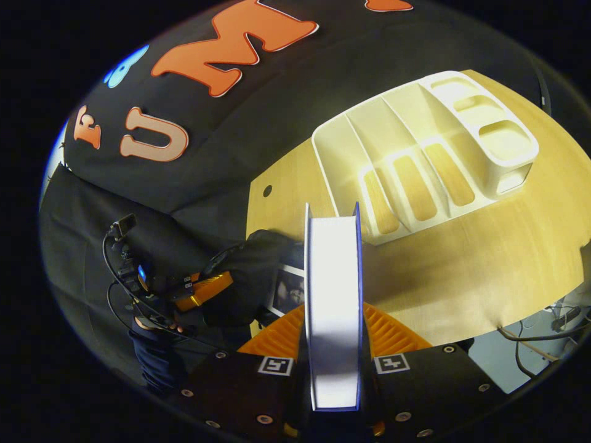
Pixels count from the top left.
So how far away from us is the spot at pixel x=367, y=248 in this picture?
39.6 centimeters

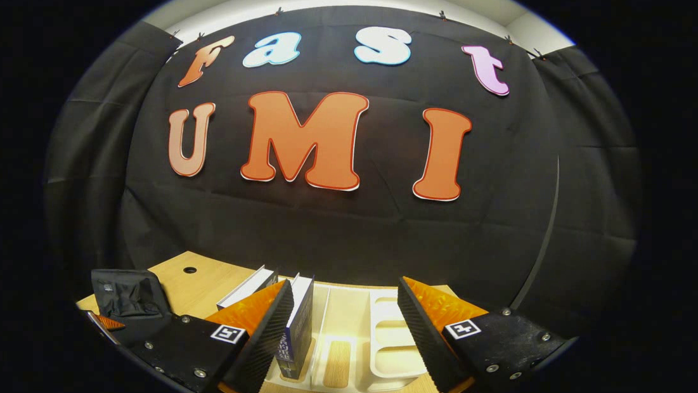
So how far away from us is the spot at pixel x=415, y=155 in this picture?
52.3 centimeters

